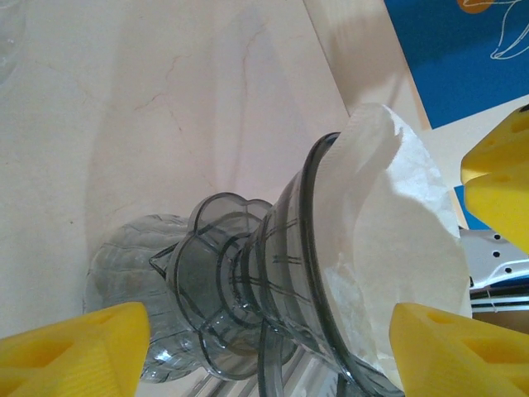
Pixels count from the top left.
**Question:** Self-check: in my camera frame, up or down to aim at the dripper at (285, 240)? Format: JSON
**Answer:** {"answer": "up"}

